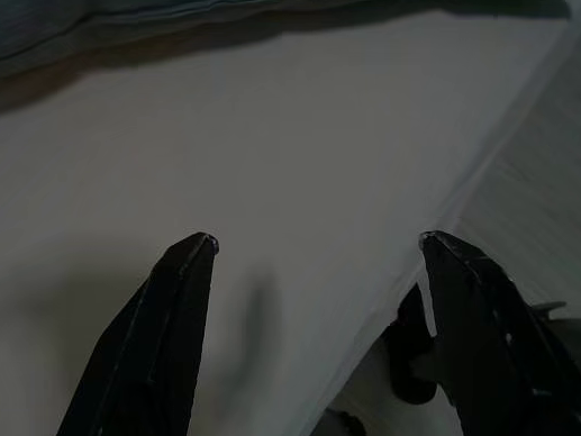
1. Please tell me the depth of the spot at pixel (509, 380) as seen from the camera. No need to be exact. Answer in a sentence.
The camera is 72 millimeters from the spot at pixel (509, 380).
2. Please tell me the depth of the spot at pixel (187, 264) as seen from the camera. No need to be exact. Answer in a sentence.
The camera is 90 millimeters from the spot at pixel (187, 264).
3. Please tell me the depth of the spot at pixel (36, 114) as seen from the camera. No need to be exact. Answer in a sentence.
The camera is 211 millimeters from the spot at pixel (36, 114).
